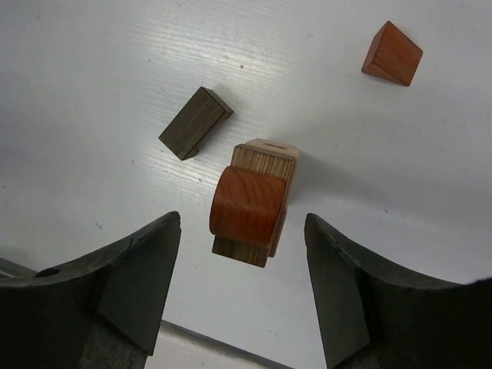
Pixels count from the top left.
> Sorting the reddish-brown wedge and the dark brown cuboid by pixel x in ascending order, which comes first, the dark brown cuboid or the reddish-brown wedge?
the dark brown cuboid
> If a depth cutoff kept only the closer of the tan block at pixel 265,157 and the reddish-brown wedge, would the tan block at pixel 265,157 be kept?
yes
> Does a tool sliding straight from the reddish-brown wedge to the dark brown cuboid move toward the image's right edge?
no
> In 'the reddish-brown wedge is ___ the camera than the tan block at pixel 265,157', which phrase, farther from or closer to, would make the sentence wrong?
closer to
